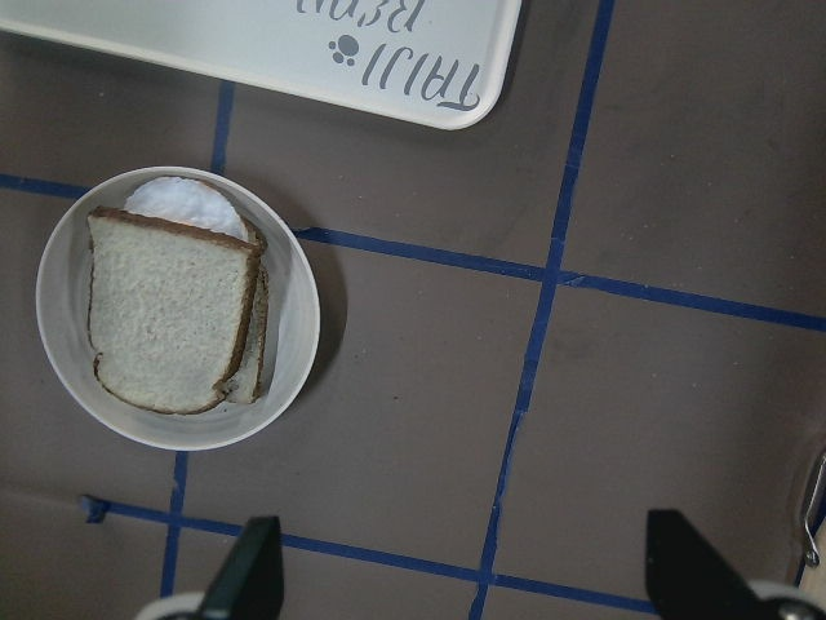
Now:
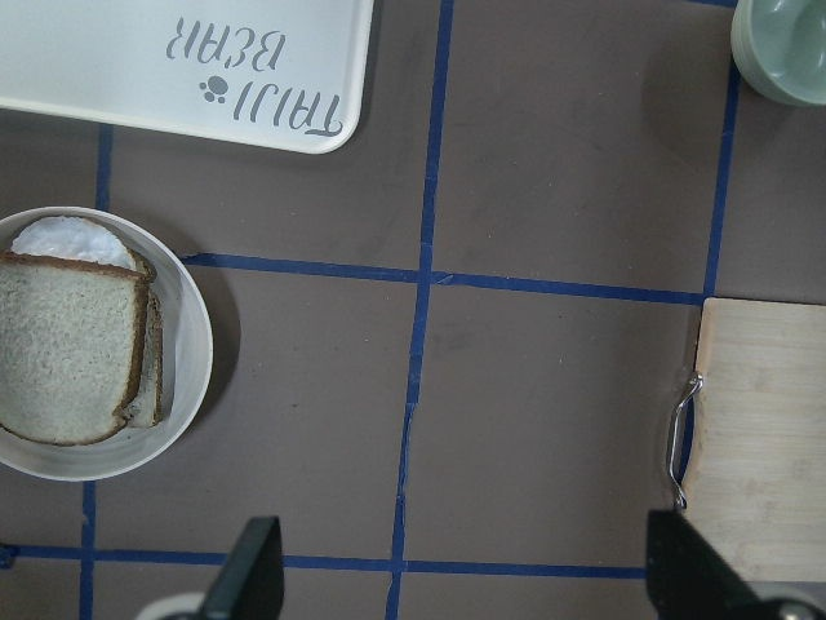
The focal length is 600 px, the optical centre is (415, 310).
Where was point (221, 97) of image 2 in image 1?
[350, 59]
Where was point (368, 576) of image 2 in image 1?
[453, 584]
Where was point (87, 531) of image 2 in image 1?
[176, 498]
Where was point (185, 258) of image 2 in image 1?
[297, 232]
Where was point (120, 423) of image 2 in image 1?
[219, 397]
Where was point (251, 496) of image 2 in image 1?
[340, 485]
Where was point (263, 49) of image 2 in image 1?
[401, 8]
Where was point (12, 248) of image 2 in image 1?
[125, 207]
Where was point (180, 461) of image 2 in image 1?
[273, 440]
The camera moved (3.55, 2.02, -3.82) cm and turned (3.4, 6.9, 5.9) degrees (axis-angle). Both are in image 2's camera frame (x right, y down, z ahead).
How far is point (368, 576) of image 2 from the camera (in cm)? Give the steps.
Match in image 1: (453, 584)
Lens distortion: small
Corrected for the turn = (453, 584) rotated by (-3.4, -6.9, -5.9) degrees = (411, 625)
Parallax in y = 625 - 576 = 49 px
Pixels from centre = 625 - 310 = 315 px
Depth = (focal length · move down - pixels from centre · move ahead) / parallax = (600 · 2.02 - 315 · (-3.82)) / 49 = (1212 - (-1203.3)) / 49 = 2415.3 / 49 = 49.3 cm
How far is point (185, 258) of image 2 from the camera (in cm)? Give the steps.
Match in image 1: (297, 232)
Lens distortion: small
Corrected for the turn = (297, 232) rotated by (-3.4, -6.9, -5.9) degrees = (215, 283)
Parallax in x = 215 - 185 = 30 px
Pixels from centre = 215 - 415 = -200 px
Depth = (focal length · move right - pixels from centre · move ahead) / parallax = (600 · 3.55 - (-200) · (-3.82)) / 30 = (2130 - 764) / 30 = 1366 / 30 = 45.5 cm
